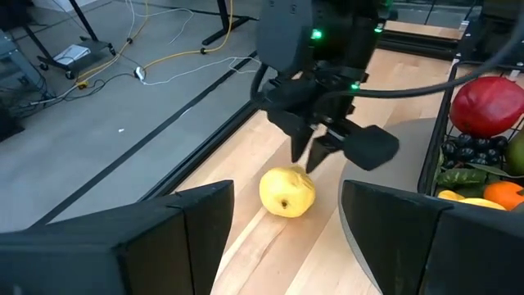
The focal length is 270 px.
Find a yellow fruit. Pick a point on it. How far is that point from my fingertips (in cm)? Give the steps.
Where the fingertips would meet: pixel (289, 197), depth ≈ 11.0 cm
Yellow fruit: pixel (286, 188), depth ≈ 38.8 cm
Forward = object depth - fingertip depth = 38.8 - 11.0 = 27.8 cm
Right of the fingertips ≈ 2.2 cm
Down from the fingertips ≈ 3.5 cm
Straight-line distance = √(forward² + right² + down²) = √(27.8² + 2.2² + 3.5²) = 28.1 cm
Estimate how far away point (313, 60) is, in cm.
27.4
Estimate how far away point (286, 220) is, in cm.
41.4
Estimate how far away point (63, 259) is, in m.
0.036
